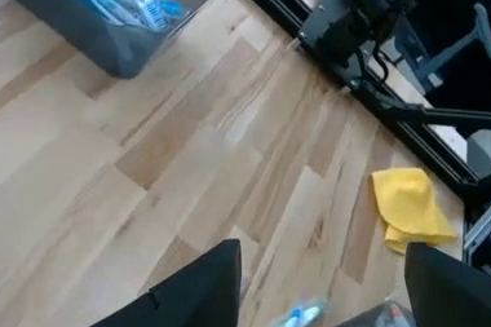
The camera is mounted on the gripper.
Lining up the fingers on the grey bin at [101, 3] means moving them 7.3 inches left and 3.5 inches up.
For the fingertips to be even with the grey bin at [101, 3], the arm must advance 13.2 inches.
